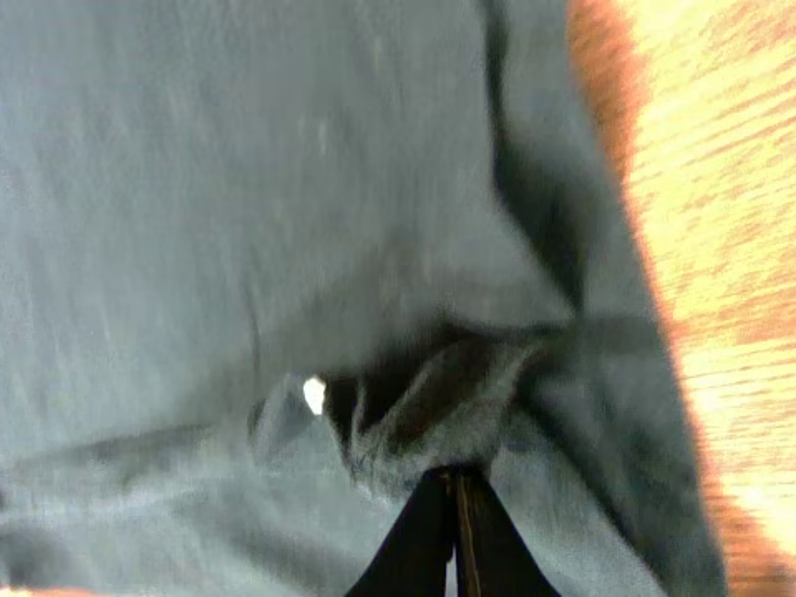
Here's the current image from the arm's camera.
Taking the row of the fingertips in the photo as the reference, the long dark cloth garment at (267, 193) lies above it.
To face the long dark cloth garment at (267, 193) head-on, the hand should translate 0.046 metres to the left and 0.039 metres up.
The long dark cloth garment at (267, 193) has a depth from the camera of 0.134 metres.
